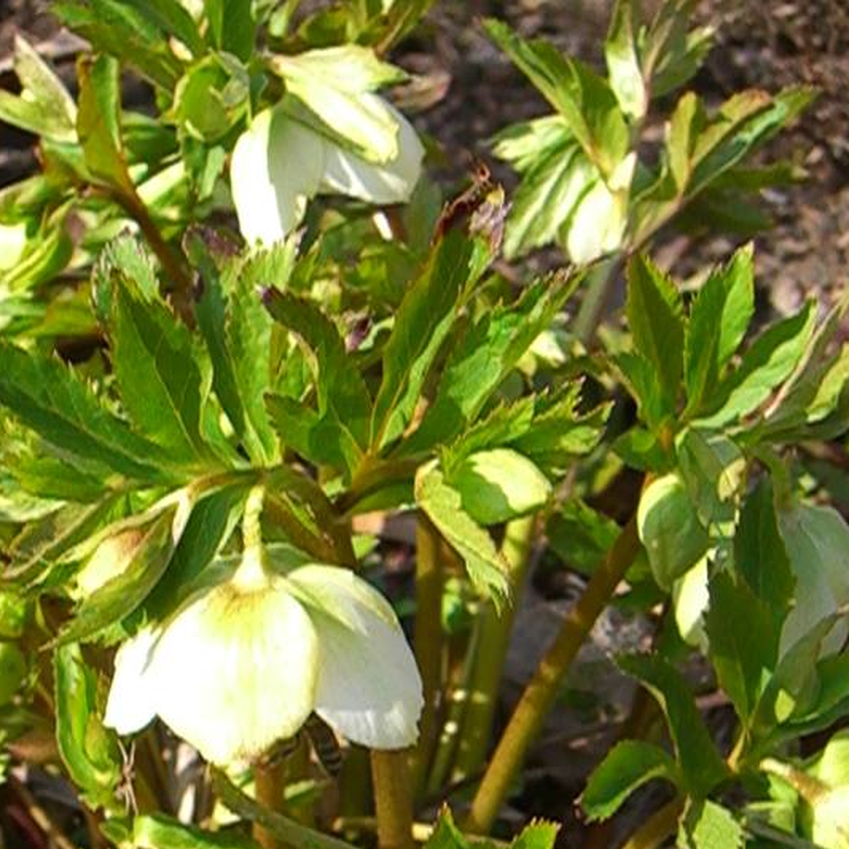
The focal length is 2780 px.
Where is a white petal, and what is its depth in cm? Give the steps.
Position in the image: (360, 660)
Edges: (324, 566), (395, 747)
Size in pixels = √((395 - 324)² + (747 - 566)²) = 194 px
Actual size ≈ 3.2 cm
Distance from the camera = focal length · actual size / size in pixels = 2780 · 3.2 / 194 = 45.9 cm
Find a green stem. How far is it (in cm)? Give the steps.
Position in the image: (548, 682)
Edges: (472, 829), (631, 520)
Size in pixels = √((631 - 472)² + (829 - 520)²) = 348 px
Actual size ≈ 7.2 cm
Distance from the camera = focal length · actual size / size in pixels = 2780 · 7.2 / 348 = 57.5 cm
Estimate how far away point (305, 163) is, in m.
0.55
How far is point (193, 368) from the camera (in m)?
0.47
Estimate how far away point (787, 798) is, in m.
0.53
